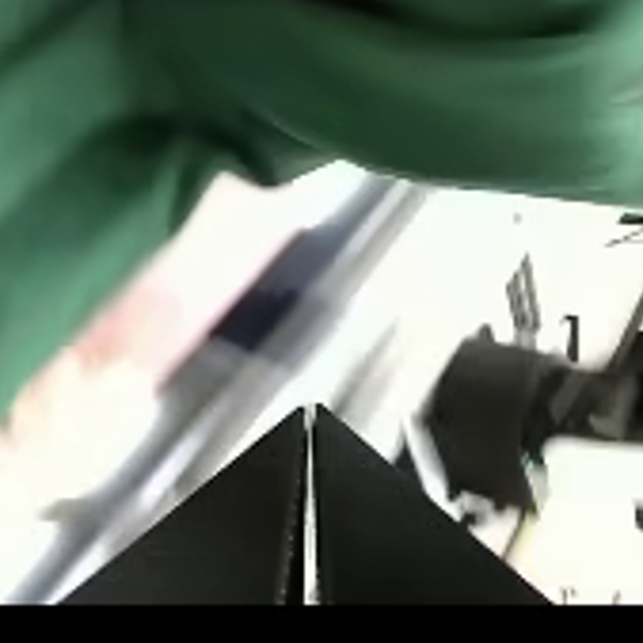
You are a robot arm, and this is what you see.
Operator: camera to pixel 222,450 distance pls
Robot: It's 0.524 m away.
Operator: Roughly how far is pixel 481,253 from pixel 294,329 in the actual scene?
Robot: Around 0.239 m, point to point.
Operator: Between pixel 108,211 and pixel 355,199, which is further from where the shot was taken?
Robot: Pixel 355,199 is the farther one.
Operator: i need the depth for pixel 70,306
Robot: Pixel 70,306 sits about 0.390 m away.
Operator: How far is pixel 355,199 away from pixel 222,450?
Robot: ~0.183 m
